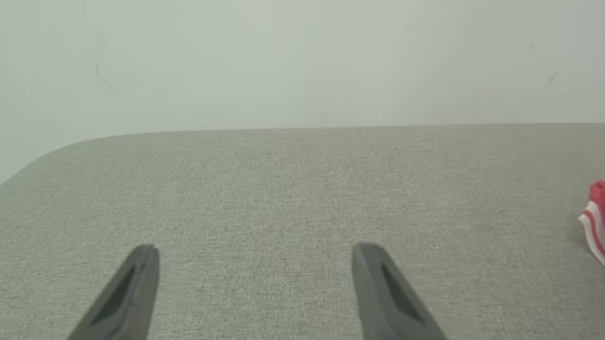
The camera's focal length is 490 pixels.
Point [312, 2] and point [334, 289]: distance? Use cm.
Approximately 45.6 centimeters
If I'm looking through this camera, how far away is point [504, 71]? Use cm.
Approximately 66.4 centimeters
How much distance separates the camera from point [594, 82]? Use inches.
Approximately 26.3 inches
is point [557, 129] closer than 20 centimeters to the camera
No
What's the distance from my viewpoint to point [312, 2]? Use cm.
Approximately 63.2 centimeters
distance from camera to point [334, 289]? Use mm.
Approximately 265 millimeters
